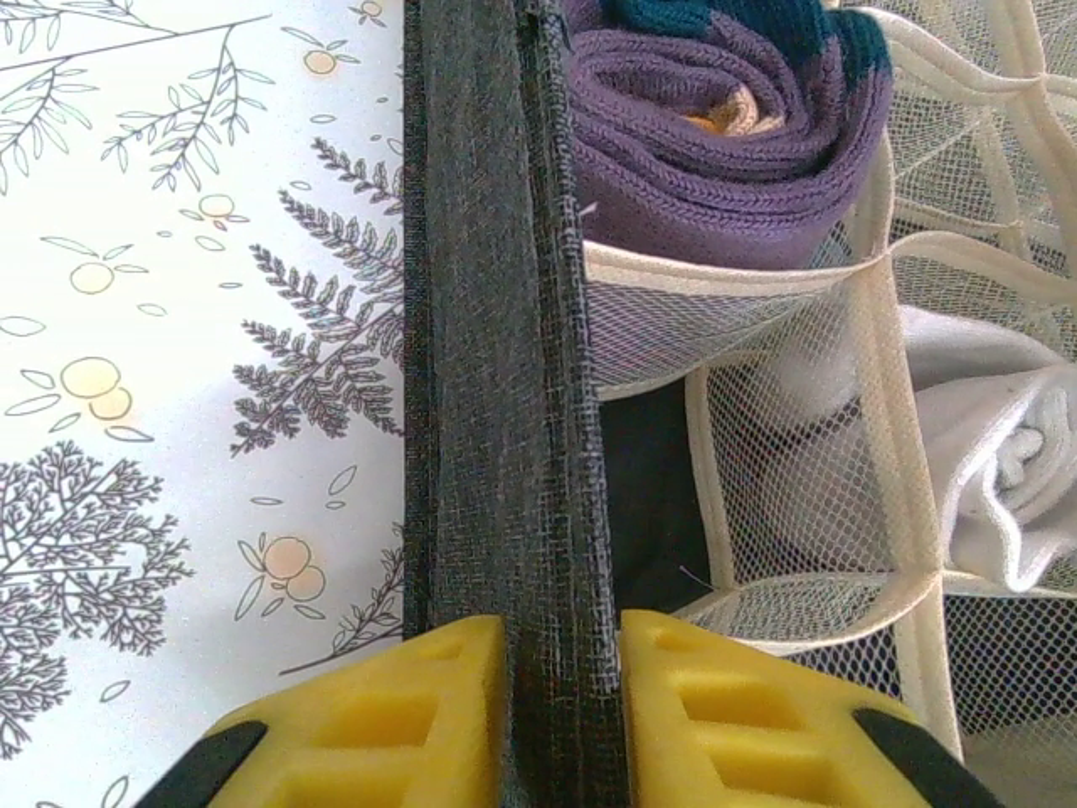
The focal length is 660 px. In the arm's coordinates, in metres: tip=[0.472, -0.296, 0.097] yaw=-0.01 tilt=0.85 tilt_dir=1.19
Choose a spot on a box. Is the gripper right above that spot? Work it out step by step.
Box: at (492, 337)
Going straight down, the gripper lands at: (556, 645)
Gap right in the image ≈ -0.009 m
Gap up in the image ≈ 0.048 m
Image right, in the arm's axes = (cos(yaw), sin(yaw)) = (cos(-0.01), sin(-0.01)) = (1.000, -0.010)
Image up, in the arm's axes = (-sin(yaw), cos(yaw)) = (0.010, 1.000)
Move = gap right · image right + gap up · image up = -0.009 · (1.000, -0.010) + 0.048 · (0.010, 1.000) = (-0.009, 0.048) m
New position = tip + move = (0.472, -0.296) + (-0.009, 0.048) = (0.463, -0.248) m
Length of the move = √((-0.009)² + 0.048²) = 0.049 m
Lined up (within 0.02 m)? 0.049 ≥ 0.02, so no
